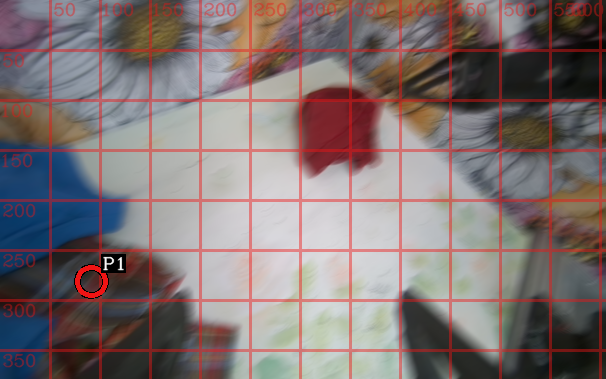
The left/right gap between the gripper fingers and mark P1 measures 9in left.
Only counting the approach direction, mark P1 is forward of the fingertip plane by 5in.
